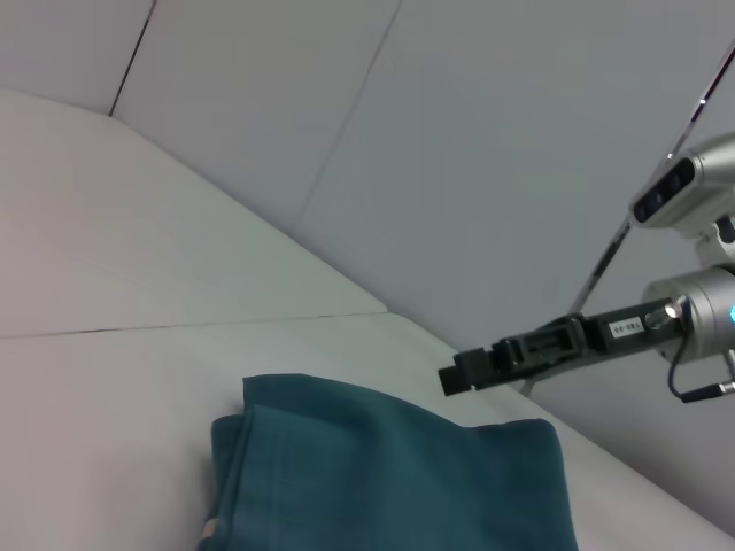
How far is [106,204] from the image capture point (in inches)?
28.35

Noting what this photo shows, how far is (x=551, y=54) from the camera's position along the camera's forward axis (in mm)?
811

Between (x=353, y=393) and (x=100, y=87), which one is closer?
(x=353, y=393)

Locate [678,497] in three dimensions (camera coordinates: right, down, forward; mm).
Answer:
(344, 235, 764)

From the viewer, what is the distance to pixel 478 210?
85.6cm

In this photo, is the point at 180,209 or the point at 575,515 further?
the point at 180,209

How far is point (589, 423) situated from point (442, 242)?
274 mm

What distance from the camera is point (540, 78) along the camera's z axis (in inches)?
32.17

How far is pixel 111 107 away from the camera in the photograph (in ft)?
3.678

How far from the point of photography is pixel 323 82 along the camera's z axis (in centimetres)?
95.6

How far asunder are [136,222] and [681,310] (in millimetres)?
515

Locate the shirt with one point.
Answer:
[391, 481]

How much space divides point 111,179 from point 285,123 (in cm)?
27.3

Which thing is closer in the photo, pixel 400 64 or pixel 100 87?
pixel 400 64

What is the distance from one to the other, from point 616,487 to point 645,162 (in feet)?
1.131

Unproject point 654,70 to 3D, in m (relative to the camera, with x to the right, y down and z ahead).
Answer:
(0.316, -0.226, 0.760)

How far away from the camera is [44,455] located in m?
0.340

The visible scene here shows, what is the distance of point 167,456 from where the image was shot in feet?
1.262
